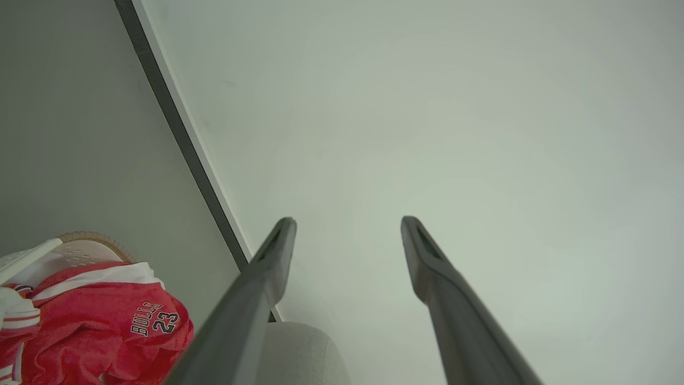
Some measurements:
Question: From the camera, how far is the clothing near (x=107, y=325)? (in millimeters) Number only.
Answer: 360

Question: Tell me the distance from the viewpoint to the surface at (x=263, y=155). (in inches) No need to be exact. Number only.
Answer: 27

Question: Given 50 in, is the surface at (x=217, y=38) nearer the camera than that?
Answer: yes

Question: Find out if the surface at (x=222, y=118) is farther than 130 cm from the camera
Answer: no

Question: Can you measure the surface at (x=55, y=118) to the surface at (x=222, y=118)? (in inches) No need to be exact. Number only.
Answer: 12

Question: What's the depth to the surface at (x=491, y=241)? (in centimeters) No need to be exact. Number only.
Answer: 77

